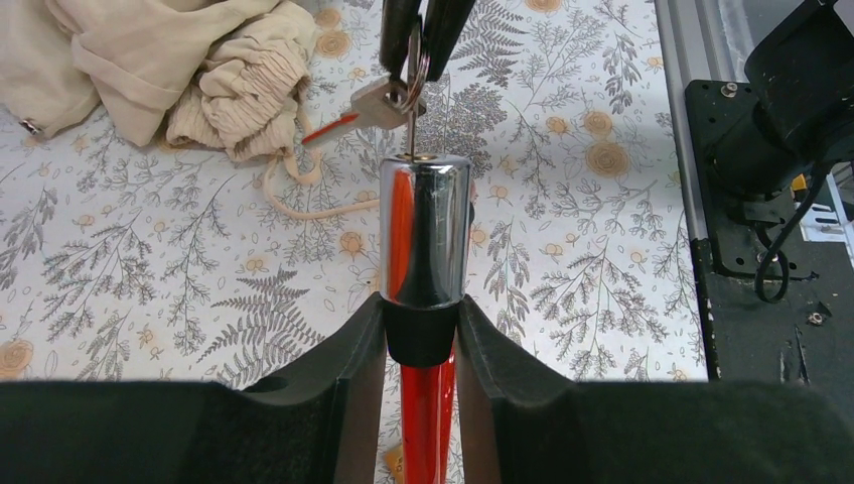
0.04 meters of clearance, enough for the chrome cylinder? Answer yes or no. Yes.
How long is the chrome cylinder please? Around 0.041 meters long.
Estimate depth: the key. 0.120 meters.
